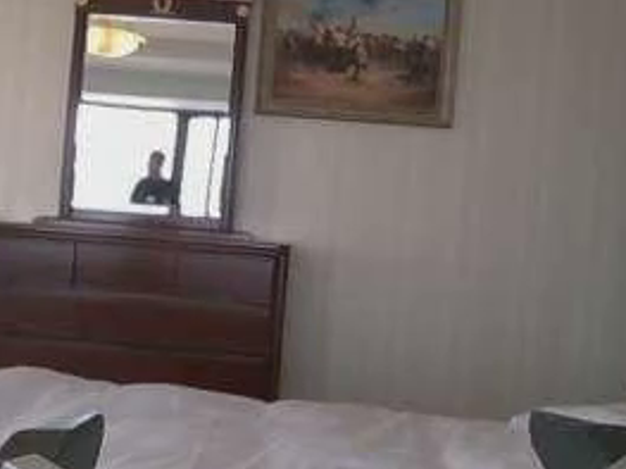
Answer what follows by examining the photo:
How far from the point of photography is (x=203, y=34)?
11.803 feet

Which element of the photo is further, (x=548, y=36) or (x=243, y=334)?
(x=548, y=36)

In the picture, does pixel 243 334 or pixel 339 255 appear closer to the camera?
pixel 243 334

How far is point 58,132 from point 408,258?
1.447m

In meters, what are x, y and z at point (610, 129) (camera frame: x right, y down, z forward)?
(1.153, -0.410, 3.707)

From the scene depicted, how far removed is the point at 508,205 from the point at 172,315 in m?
1.387

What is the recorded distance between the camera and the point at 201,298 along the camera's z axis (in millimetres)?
3204

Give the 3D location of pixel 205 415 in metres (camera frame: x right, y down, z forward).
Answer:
(-0.176, 0.294, 1.536)

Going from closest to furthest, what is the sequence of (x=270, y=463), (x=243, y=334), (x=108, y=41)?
1. (x=270, y=463)
2. (x=243, y=334)
3. (x=108, y=41)

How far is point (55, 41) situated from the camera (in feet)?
11.835

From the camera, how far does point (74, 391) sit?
1.635m

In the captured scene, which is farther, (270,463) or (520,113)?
(520,113)

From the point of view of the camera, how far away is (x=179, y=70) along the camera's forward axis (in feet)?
11.809

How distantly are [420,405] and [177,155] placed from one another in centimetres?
135.1

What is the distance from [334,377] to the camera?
3.680 m

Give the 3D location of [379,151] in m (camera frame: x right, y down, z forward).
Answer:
(0.255, -0.326, 3.672)

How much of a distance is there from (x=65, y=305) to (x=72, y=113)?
31.93 inches

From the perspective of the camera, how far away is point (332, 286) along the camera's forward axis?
367.5 cm

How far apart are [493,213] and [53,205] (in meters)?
1.712

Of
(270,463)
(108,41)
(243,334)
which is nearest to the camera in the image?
(270,463)

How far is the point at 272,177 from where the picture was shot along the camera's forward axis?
365.8 cm

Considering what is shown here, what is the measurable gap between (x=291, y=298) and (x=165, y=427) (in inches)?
88.55

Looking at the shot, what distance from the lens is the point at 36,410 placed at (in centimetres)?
149.0
